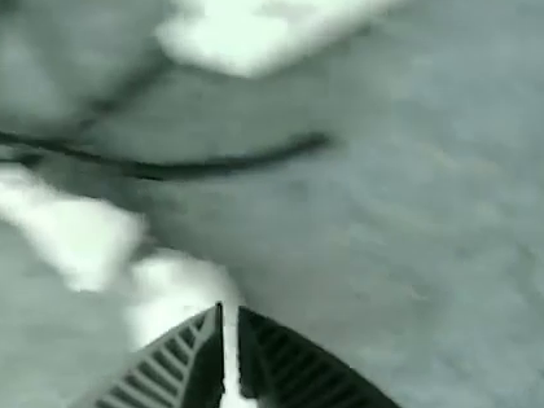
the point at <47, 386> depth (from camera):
17.6 centimetres.
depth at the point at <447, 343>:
17.4 centimetres.
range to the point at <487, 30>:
15.8 centimetres.
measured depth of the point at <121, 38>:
15.8 centimetres.
